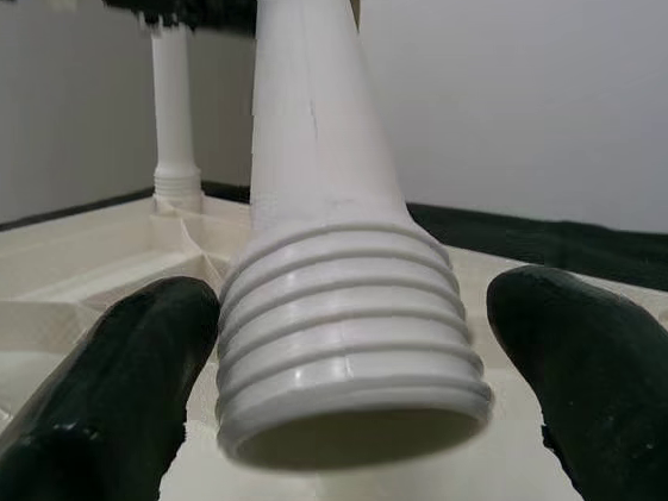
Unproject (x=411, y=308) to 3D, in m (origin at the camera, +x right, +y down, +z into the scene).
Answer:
(0.012, 0.009, 0.075)

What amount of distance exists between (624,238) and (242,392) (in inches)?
19.37

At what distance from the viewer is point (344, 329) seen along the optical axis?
71 millimetres

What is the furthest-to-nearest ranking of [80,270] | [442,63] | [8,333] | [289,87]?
1. [442,63]
2. [80,270]
3. [8,333]
4. [289,87]

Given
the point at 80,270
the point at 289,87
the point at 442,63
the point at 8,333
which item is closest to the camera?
the point at 289,87

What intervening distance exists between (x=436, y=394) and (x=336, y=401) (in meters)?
0.01

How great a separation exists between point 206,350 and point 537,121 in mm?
517

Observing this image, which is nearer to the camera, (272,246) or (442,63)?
(272,246)

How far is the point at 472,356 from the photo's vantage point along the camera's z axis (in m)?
0.08

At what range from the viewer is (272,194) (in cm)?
9.5

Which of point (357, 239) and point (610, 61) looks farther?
point (610, 61)

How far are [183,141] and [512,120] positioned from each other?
0.35 m

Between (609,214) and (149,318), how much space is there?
52.9 centimetres

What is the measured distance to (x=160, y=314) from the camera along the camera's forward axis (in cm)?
7.3

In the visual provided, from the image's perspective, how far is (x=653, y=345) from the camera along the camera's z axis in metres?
0.07

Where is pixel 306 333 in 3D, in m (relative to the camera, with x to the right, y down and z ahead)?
(-0.004, 0.013, 0.073)

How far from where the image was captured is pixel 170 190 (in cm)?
47.5

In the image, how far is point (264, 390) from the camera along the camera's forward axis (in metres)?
0.07

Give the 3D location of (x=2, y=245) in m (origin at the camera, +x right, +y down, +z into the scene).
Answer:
(-0.252, -0.004, 0.353)

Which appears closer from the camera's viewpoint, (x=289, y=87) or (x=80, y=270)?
(x=289, y=87)

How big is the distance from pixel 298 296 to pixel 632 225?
1.692 feet

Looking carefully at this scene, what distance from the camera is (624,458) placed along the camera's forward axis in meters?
0.06

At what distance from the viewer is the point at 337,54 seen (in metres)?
0.12
